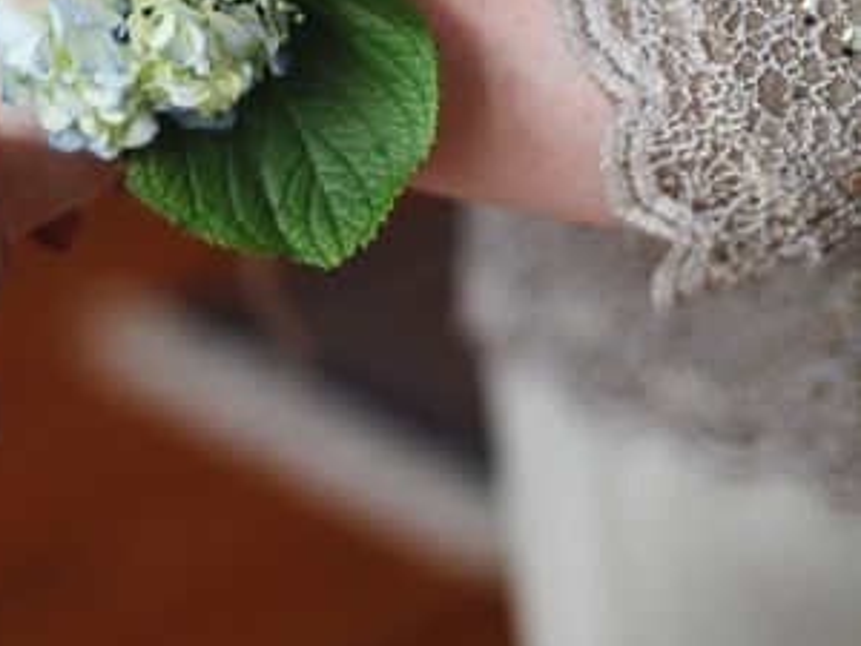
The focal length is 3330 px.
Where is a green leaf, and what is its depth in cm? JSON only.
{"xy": [311, 127], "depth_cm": 63.2}
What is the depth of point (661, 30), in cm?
63.8
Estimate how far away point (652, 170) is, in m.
0.642
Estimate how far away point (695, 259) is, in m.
0.657
